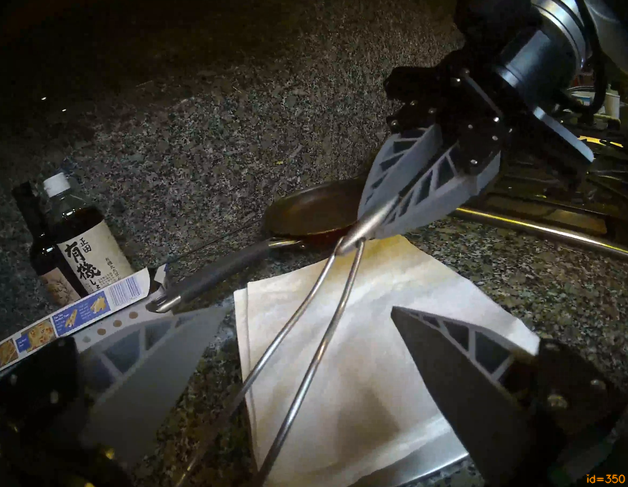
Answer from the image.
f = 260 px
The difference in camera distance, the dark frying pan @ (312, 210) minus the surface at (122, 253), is 5 inches.
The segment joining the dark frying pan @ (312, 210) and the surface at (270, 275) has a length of 6 inches.
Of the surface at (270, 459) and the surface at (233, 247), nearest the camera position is the surface at (270, 459).
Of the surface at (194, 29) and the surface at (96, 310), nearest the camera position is the surface at (96, 310).
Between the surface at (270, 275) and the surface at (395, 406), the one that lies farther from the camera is the surface at (270, 275).
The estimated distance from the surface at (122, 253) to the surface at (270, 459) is 13 inches.
